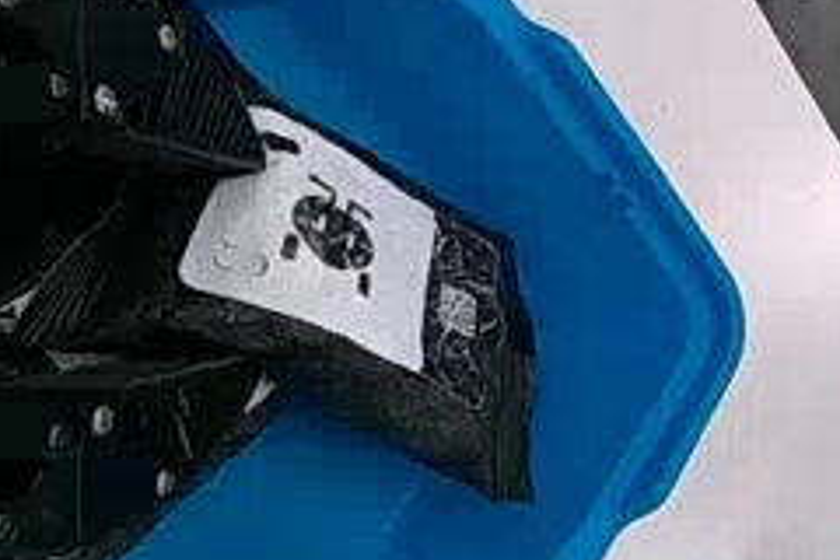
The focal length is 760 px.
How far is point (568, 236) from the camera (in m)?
0.252
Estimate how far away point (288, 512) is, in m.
0.234
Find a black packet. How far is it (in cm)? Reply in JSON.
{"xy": [428, 379], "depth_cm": 21.3}
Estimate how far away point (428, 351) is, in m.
0.216
